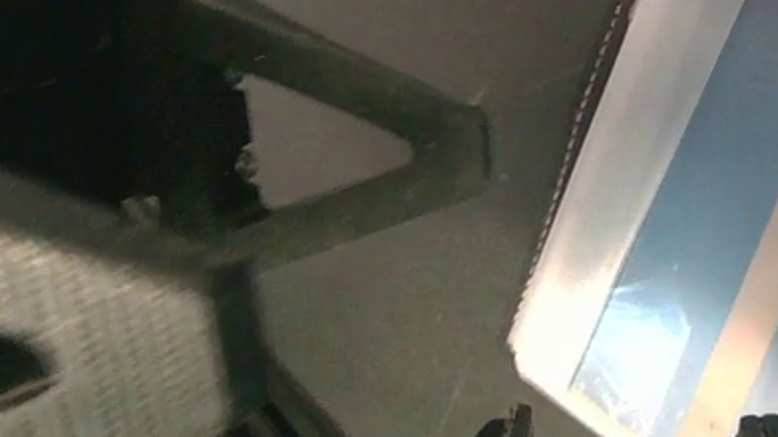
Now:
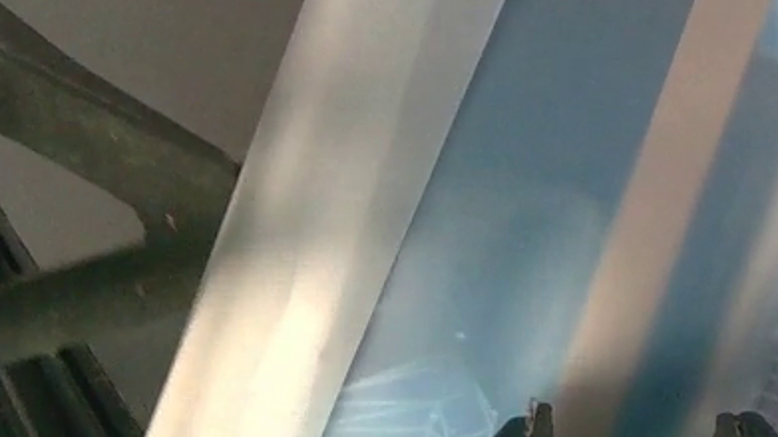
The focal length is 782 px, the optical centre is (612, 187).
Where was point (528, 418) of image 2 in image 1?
on the gripper
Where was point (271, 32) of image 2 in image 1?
[423, 32]
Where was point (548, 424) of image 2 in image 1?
on the gripper
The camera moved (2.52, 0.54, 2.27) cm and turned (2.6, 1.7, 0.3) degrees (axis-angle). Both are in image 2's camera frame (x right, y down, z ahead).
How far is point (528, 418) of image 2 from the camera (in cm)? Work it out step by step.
Same point in image 1: it moves with the camera, so can't triangulate
Estimated depth ≈ 9.2 cm
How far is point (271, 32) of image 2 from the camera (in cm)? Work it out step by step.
Same point in image 1: (423, 32)
Lens distortion: small
With the camera's turn undone = (423, 32) rotated by (-2.6, -1.7, -0.3) degrees = (399, 69)
Parallax in x = 399 - 271 = 128 px
Pixels from centre = 399 - 612 = -213 px
Depth = (focal length * move right - pixels from centre * move ahead) / parallax = (782 * 2.52 - (-213) * 2.27) / 128 = (1970.64 - (-483.51)) / 128 = 2454.15 / 128 = 19.2 cm
